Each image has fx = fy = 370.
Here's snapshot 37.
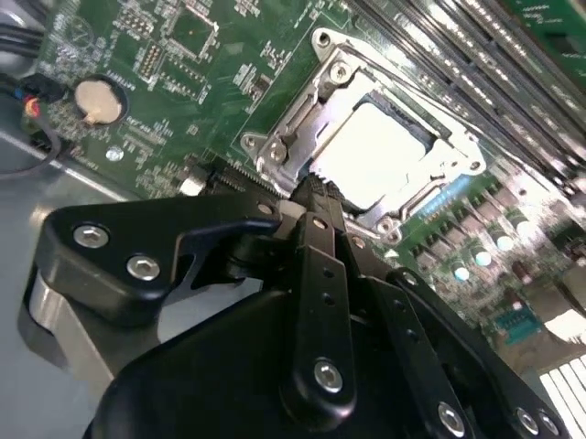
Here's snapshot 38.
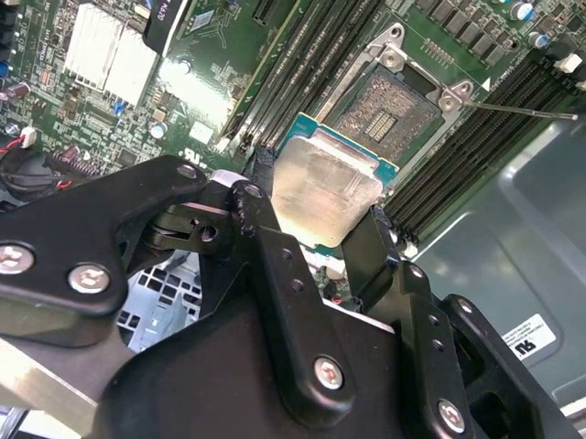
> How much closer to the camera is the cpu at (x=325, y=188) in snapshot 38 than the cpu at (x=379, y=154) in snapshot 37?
0.026 m.
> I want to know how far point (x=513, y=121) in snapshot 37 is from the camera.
0.161 m.
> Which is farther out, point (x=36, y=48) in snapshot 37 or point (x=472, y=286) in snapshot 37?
Point (x=472, y=286) in snapshot 37.
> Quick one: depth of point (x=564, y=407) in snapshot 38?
0.149 m.
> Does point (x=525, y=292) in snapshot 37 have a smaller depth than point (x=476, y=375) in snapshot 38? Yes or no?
No.
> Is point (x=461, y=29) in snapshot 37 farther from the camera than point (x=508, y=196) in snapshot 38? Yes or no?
No.
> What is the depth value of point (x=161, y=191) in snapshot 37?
0.193 m.
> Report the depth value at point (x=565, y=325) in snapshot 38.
0.171 m.
